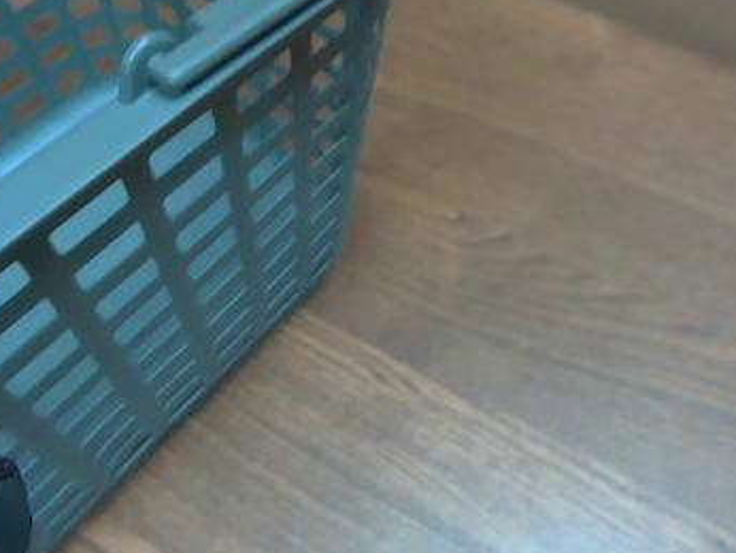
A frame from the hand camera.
**Question:** how far the basket near x=39, y=60 from gripper fingers
Report lengths in cm. Leave out the unit.
**Answer:** 44.5

